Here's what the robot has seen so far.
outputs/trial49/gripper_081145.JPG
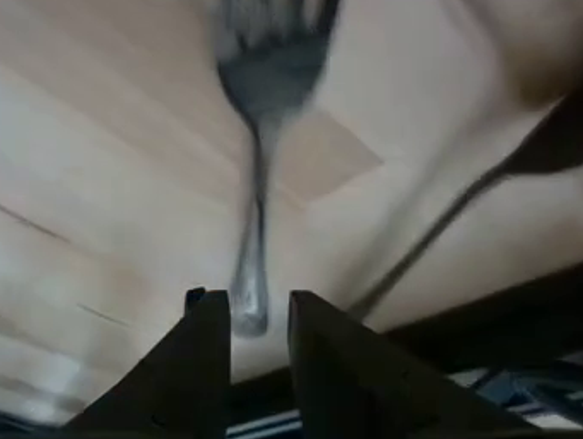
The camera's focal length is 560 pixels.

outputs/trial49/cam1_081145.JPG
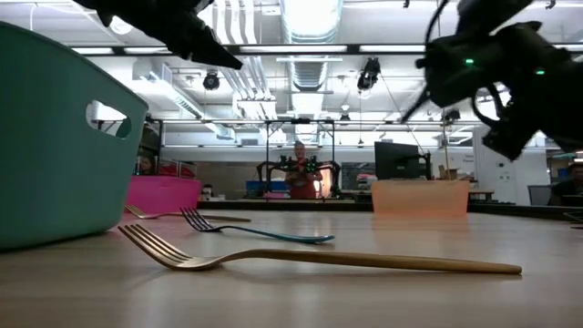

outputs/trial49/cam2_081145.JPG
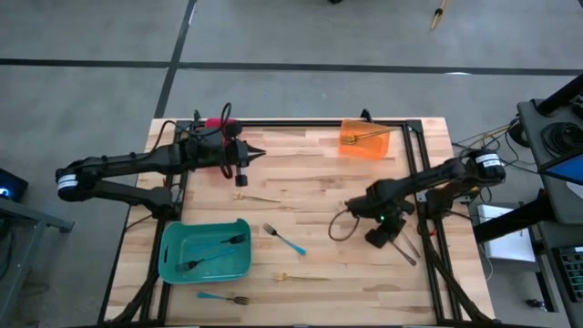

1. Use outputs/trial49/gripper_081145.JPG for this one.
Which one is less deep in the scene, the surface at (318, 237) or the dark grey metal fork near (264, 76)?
dark grey metal fork near (264, 76)
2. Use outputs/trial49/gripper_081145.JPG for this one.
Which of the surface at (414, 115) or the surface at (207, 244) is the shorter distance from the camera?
surface at (414, 115)
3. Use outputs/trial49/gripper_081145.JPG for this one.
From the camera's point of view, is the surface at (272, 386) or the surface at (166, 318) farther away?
surface at (272, 386)
